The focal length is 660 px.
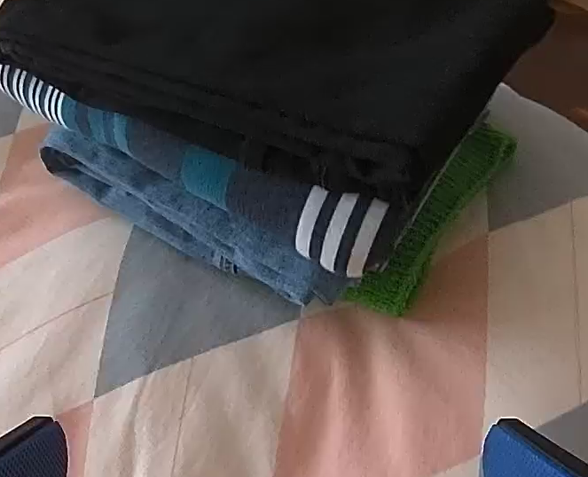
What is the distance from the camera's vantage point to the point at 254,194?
326 millimetres

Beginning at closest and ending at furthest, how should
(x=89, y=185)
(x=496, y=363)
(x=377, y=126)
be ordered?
(x=377, y=126)
(x=496, y=363)
(x=89, y=185)

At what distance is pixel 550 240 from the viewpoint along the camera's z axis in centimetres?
40.4

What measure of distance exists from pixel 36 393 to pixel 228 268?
146 mm

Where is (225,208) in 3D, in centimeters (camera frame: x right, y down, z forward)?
(-3.5, -1.6, 34.5)

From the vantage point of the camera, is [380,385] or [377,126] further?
[380,385]

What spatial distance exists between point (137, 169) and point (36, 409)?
16.2 cm

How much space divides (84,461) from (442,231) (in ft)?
0.849

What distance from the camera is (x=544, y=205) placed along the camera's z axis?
41.7cm

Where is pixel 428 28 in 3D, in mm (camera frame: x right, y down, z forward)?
(63, -98, 297)

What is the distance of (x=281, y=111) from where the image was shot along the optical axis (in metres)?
0.278

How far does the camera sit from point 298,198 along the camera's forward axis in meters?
0.314

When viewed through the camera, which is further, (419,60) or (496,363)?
(496,363)

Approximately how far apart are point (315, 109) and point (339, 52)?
0.039 metres

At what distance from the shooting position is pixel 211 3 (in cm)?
32.7

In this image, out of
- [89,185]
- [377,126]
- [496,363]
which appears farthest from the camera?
[89,185]

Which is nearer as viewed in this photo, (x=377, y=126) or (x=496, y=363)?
(x=377, y=126)

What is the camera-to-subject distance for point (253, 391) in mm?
379

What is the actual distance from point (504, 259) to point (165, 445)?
0.763 ft

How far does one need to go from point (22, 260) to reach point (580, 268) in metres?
0.370

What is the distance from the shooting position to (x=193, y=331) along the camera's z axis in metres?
0.396

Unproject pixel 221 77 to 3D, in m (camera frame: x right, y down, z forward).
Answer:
(-0.033, -0.073, 0.296)

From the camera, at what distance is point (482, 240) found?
405 mm
